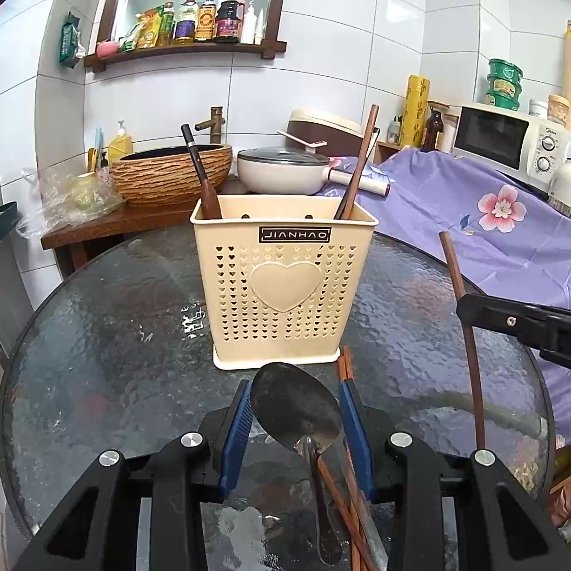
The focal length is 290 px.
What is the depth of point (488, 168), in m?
0.70
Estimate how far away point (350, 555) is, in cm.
14.3
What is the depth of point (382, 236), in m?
0.61
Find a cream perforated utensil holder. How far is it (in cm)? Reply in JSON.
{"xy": [282, 267], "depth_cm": 21.4}
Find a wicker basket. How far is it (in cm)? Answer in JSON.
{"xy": [160, 177], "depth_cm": 60.3}
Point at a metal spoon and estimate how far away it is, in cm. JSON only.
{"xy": [292, 406], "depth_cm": 12.1}
